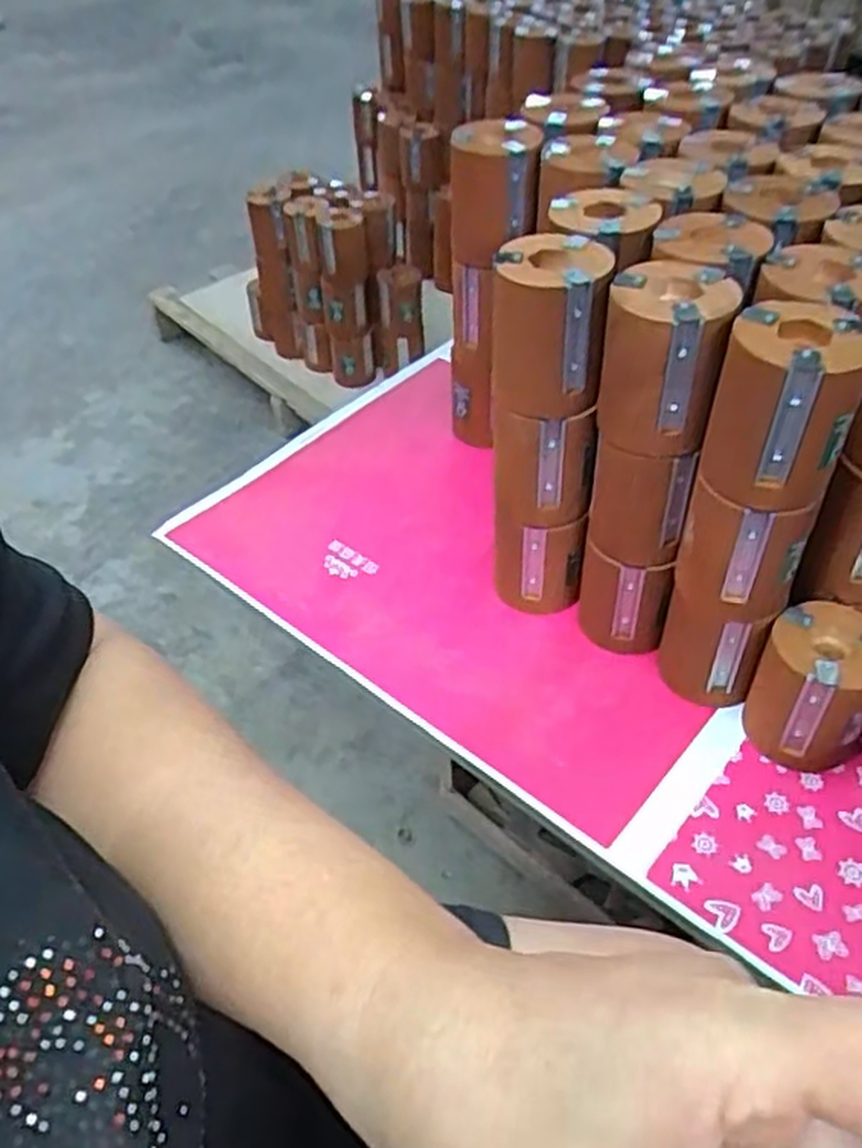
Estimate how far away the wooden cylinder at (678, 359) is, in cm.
58.0
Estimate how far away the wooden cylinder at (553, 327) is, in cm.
61.6
